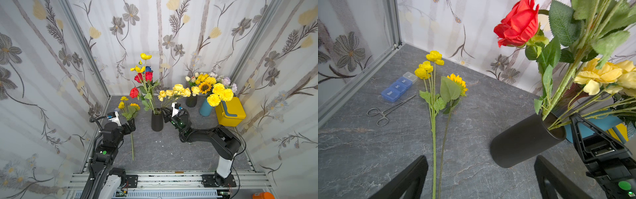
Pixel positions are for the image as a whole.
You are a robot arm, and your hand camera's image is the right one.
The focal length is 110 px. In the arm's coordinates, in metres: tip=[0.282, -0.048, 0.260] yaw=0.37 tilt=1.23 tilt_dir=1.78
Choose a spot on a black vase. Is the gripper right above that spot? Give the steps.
Black vase: pixel (524, 139)
Going straight down, the gripper lands at: (437, 189)
Error right in the picture ≈ 0.154 m
Error up in the picture ≈ 0.078 m
Picture right, in the arm's axes = (cos(yaw), sin(yaw)) = (cos(0.37), sin(0.37)) = (0.932, 0.362)
Picture up, in the arm's axes = (-sin(yaw), cos(yaw)) = (-0.362, 0.932)
Move = error right * picture right + error up * picture up = 0.154 * (0.932, 0.362) + 0.078 * (-0.362, 0.932) = (0.115, 0.128) m
New position = tip + move = (0.282, -0.048) + (0.115, 0.128) = (0.397, 0.080) m
Length of the move = sqrt(0.115^2 + 0.128^2) = 0.172 m
Lined up (within 0.02 m)? 0.172 >= 0.02, so no
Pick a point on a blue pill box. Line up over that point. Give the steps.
Blue pill box: pixel (399, 86)
Going straight down, the gripper lands at: (437, 189)
Error right in the picture ≈ -0.175 m
Error up in the picture ≈ 0.232 m
Picture right, in the arm's axes = (cos(yaw), sin(yaw)) = (cos(0.37), sin(0.37)) = (0.932, 0.362)
Picture up, in the arm's axes = (-sin(yaw), cos(yaw)) = (-0.362, 0.932)
Move = error right * picture right + error up * picture up = -0.175 * (0.932, 0.362) + 0.232 * (-0.362, 0.932) = (-0.247, 0.153) m
New position = tip + move = (0.282, -0.048) + (-0.247, 0.153) = (0.035, 0.105) m
Length of the move = sqrt((-0.247)^2 + 0.153^2) = 0.291 m
Already lined up (within 0.02 m)? 0.291 >= 0.02, so no
